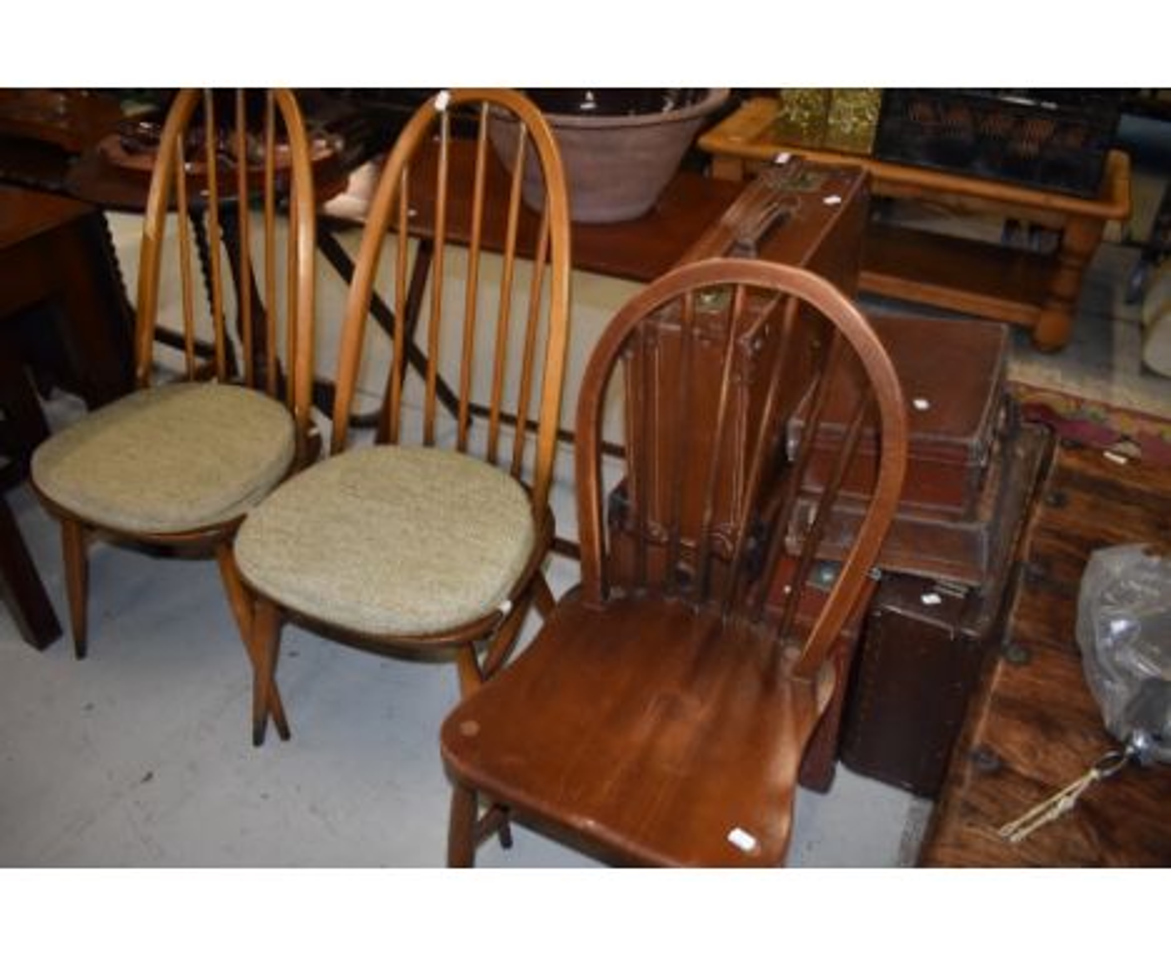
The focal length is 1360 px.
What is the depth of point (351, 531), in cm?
187.9
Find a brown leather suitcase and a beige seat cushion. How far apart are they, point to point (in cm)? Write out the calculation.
Brown leather suitcase: at (934, 646), depth ≈ 184.8 cm
Beige seat cushion: at (391, 541), depth ≈ 186.5 cm
Difference across the image ≈ 75.3 cm
Depth difference = 186.5 − 184.8 = 1.7 cm
Total distance = √(difference across the image² + depth difference²) = √(75.3² + 1.7²) = 75.3 cm
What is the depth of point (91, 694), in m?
2.223
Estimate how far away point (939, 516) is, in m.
1.836
